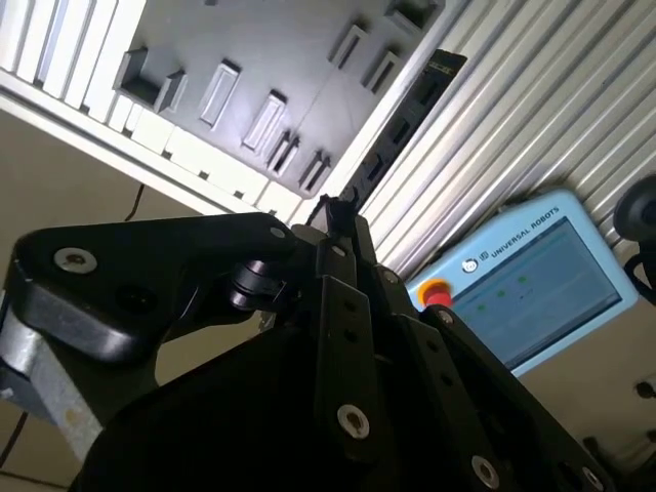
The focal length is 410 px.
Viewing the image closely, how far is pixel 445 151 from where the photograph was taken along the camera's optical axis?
1.331ft

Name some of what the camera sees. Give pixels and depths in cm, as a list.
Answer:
- ram [404,118]: 14.8 cm

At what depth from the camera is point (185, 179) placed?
1.342ft

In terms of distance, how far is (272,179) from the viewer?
0.41 m

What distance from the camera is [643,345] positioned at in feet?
5.71

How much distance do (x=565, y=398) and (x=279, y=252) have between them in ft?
7.42

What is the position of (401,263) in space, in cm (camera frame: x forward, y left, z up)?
(47.2, -8.6, -2.2)

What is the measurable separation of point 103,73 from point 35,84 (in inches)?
2.48

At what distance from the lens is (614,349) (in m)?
1.74

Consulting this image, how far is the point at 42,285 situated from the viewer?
64 mm

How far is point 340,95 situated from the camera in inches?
14.42

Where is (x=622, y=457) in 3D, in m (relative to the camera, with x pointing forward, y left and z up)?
(2.194, -1.615, -1.160)

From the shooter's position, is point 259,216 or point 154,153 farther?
point 154,153

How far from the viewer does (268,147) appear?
0.39 meters

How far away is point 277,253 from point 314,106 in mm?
296

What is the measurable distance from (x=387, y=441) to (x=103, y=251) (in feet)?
0.20

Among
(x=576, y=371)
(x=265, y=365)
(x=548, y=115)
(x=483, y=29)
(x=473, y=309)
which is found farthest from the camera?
(x=576, y=371)

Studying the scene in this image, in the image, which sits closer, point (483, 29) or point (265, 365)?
point (265, 365)
